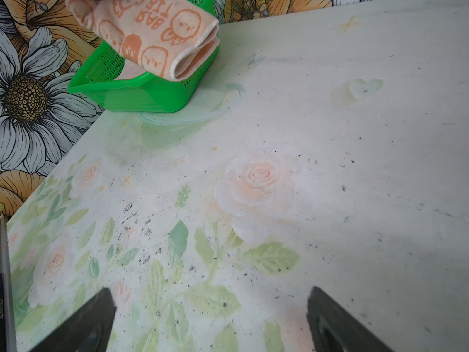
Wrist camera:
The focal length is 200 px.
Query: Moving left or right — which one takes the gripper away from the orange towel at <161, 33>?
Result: Right
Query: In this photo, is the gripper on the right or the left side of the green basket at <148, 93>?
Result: Right
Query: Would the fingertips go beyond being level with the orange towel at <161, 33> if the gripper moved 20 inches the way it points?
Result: Yes
